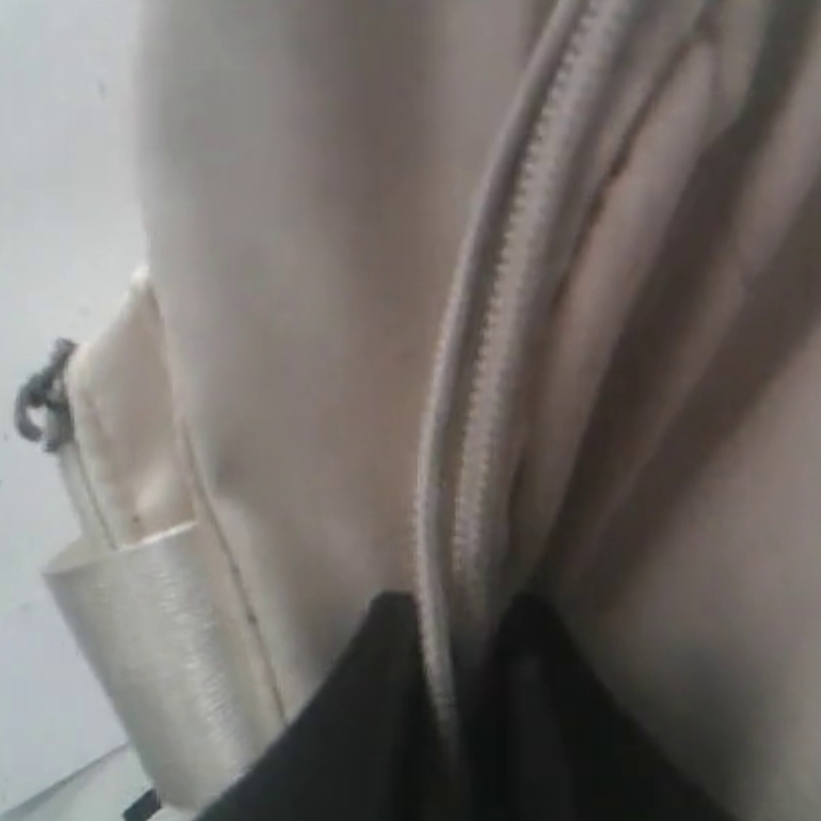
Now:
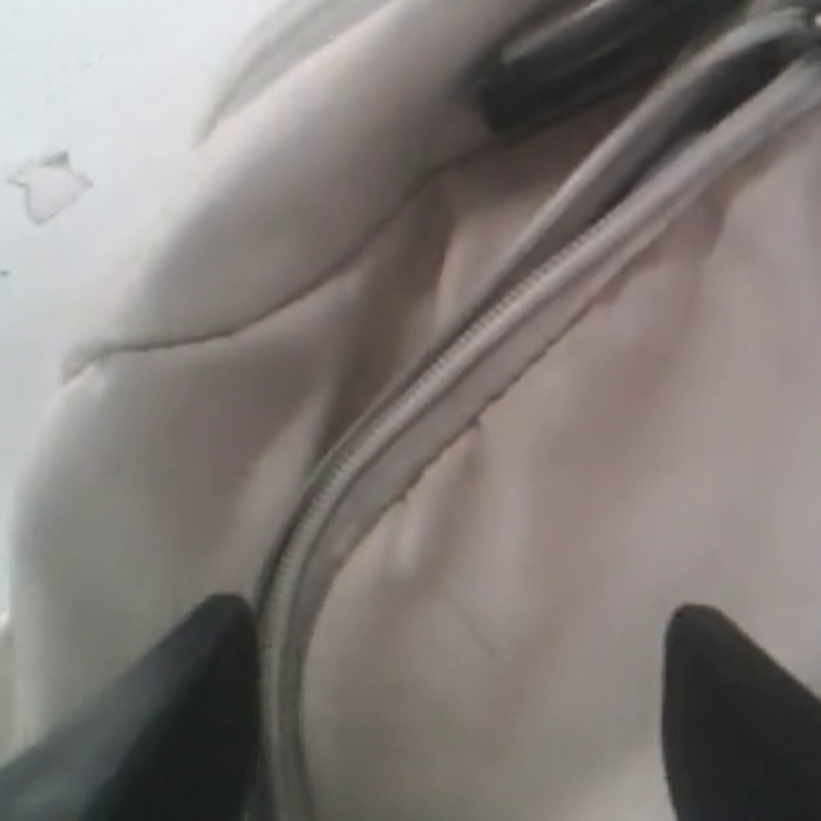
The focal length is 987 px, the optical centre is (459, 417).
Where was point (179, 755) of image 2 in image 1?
on the gripper
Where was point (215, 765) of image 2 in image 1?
on the gripper
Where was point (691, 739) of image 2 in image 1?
on the gripper
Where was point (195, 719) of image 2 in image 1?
on the gripper
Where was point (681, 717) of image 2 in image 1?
on the gripper
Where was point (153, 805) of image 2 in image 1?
on the gripper
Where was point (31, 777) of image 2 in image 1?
on the gripper
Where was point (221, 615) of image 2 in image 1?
on the gripper
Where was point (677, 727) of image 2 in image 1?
on the gripper
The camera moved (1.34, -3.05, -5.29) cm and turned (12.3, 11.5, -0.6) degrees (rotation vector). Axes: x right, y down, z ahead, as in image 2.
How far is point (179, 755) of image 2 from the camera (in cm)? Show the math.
Same point in image 1: it moves with the camera, so can't triangulate
Depth ≈ 9.0 cm
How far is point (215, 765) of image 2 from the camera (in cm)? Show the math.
Same point in image 1: it moves with the camera, so can't triangulate
Depth ≈ 10.2 cm
